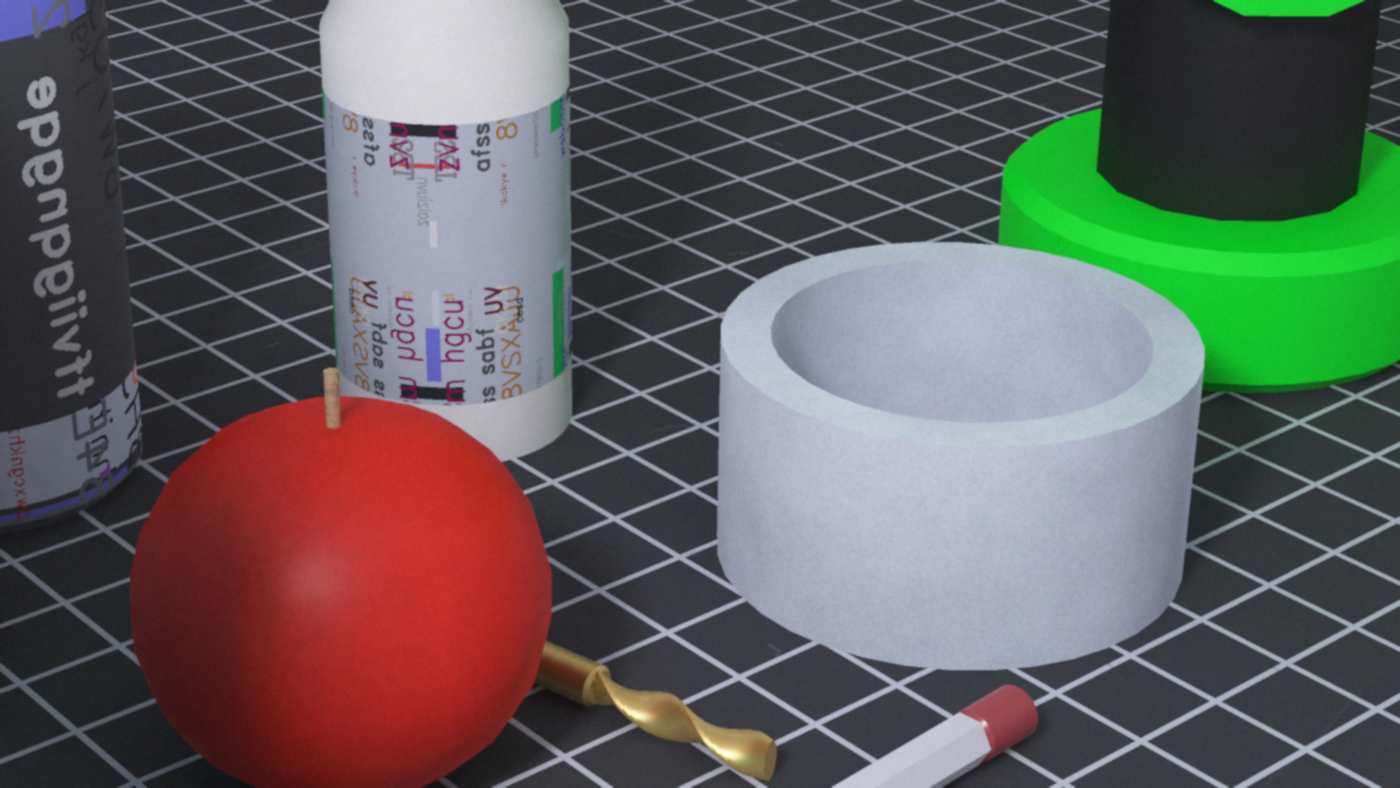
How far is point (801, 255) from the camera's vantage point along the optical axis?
703 mm

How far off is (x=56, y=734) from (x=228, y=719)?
63 mm

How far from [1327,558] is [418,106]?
20.8cm

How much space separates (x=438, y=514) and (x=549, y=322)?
5.71 inches

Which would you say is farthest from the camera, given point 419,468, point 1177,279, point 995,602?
point 1177,279

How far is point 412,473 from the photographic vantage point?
1.500ft

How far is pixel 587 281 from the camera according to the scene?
687mm

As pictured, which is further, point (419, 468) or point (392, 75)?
point (392, 75)

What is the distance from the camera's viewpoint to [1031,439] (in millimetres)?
506

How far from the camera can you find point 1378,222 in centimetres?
63.6

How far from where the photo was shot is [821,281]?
0.570 meters

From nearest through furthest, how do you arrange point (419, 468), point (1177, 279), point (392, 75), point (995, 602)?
point (419, 468)
point (995, 602)
point (392, 75)
point (1177, 279)

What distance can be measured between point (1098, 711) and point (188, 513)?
0.173 metres

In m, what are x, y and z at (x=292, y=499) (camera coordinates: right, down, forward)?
(-0.067, 0.017, 0.450)

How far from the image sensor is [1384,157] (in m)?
0.674

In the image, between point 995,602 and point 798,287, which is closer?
point 995,602

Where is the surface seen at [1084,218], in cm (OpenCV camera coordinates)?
(8.9, -4.1, 63.6)

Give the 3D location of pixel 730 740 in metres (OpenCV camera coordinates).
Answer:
(0.005, 0.062, 0.492)

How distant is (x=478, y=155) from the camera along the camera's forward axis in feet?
1.856

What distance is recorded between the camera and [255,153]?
2.500 feet

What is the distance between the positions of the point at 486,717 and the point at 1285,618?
0.172 m

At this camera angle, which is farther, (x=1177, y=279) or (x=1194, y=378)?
(x=1177, y=279)
